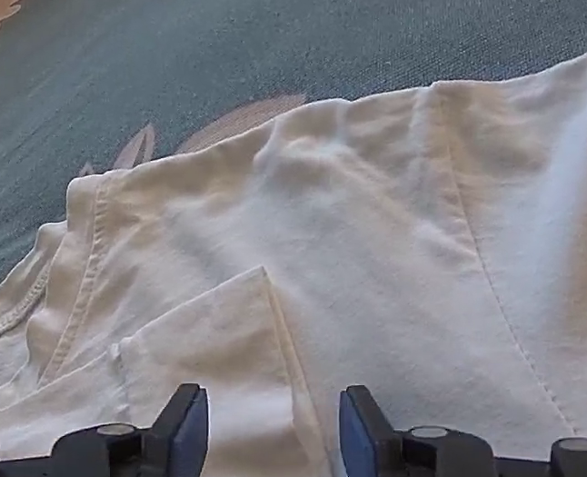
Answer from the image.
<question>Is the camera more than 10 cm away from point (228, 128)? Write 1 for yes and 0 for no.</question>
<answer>1</answer>
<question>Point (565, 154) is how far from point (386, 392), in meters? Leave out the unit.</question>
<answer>0.077</answer>
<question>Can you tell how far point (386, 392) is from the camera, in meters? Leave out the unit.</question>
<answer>0.161</answer>
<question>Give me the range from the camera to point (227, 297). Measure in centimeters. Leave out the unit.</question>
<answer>20.1</answer>
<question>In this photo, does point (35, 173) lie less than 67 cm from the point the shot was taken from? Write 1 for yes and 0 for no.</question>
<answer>1</answer>
